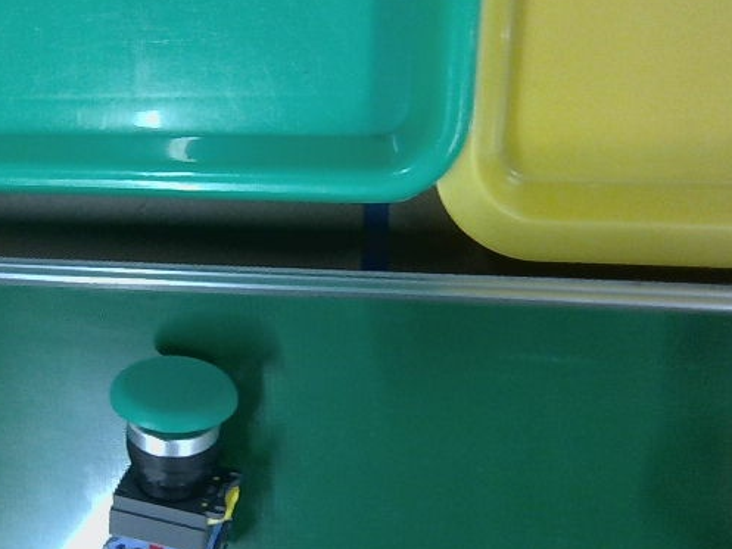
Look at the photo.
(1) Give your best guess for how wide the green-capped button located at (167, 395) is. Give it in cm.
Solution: 3.9
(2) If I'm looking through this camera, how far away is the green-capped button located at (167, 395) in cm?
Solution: 21.4
